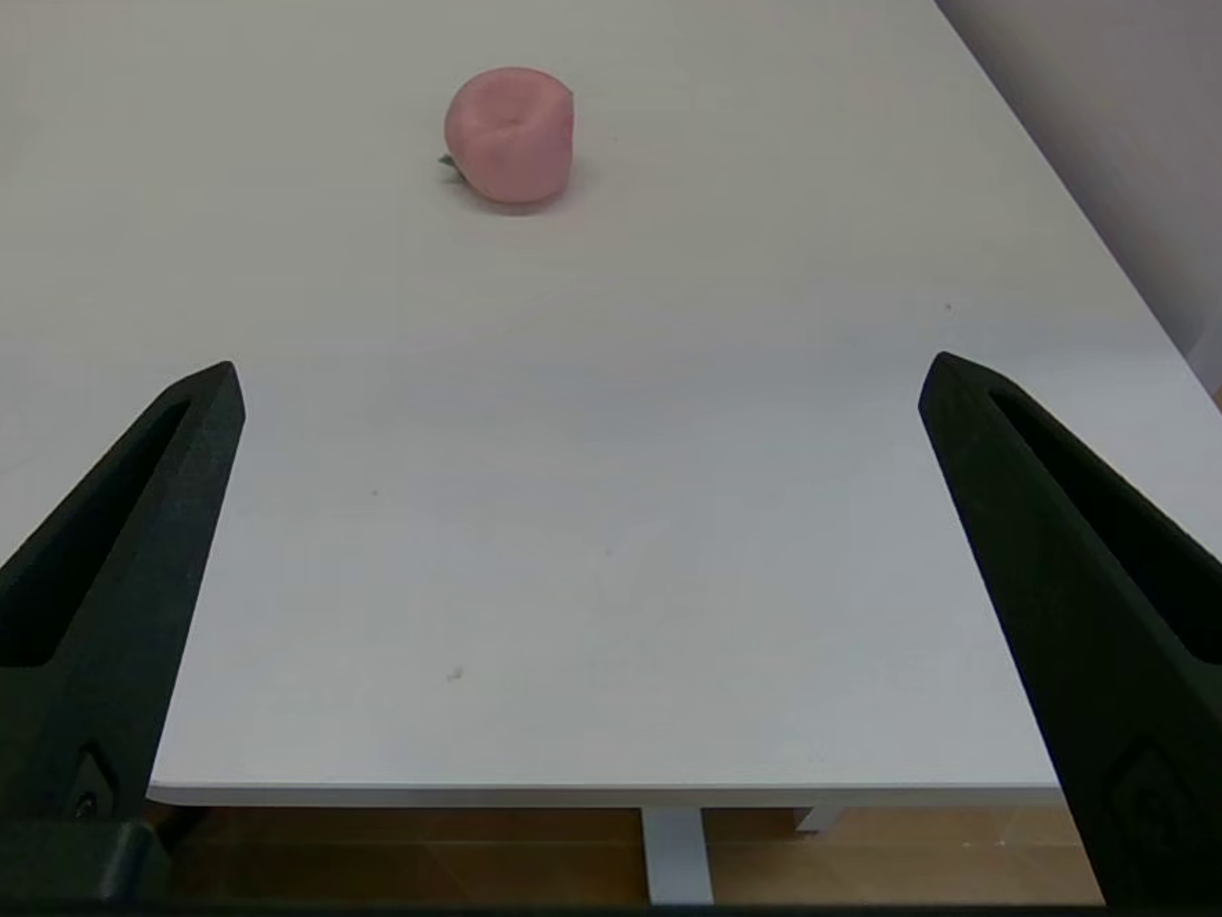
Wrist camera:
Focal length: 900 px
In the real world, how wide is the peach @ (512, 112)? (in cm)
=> 5.9cm.
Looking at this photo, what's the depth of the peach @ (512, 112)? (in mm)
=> 416mm.
